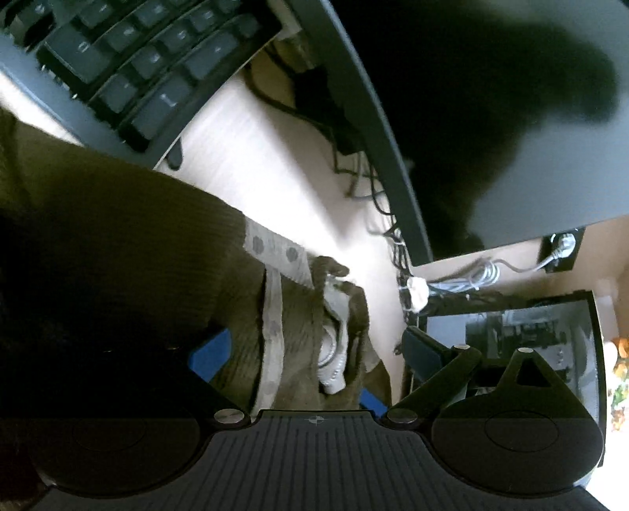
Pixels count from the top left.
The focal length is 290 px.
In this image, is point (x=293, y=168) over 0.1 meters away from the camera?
yes
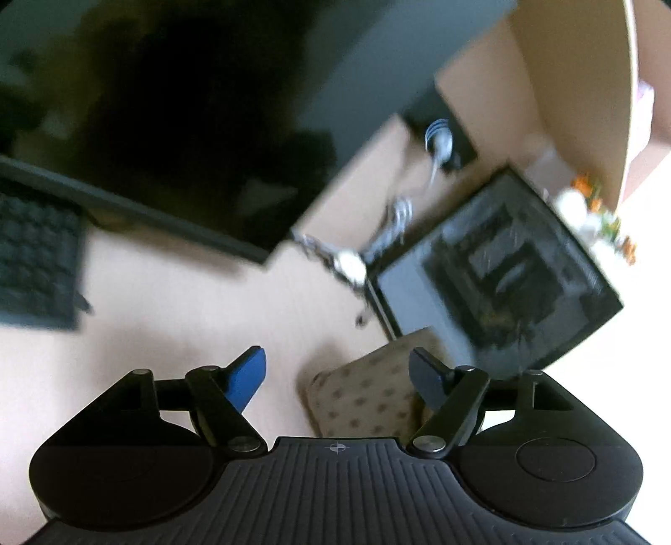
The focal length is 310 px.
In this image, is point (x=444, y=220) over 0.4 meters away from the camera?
yes
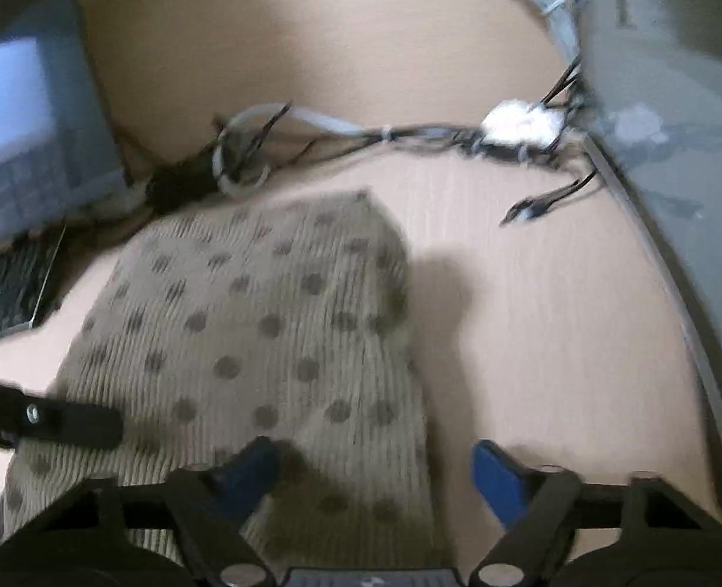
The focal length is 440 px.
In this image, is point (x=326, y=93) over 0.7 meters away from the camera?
no
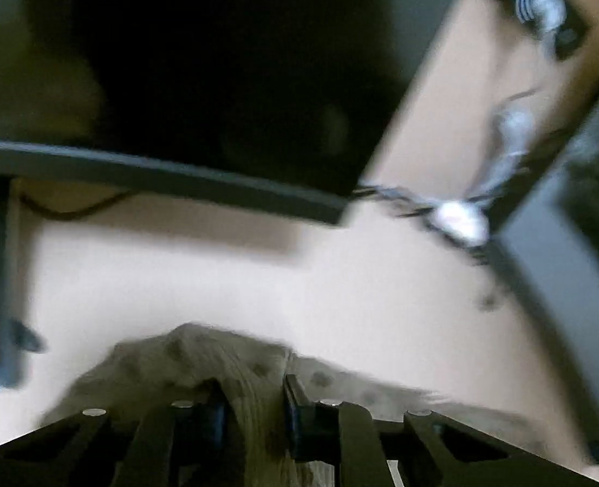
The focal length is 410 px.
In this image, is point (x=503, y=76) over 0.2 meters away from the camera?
yes
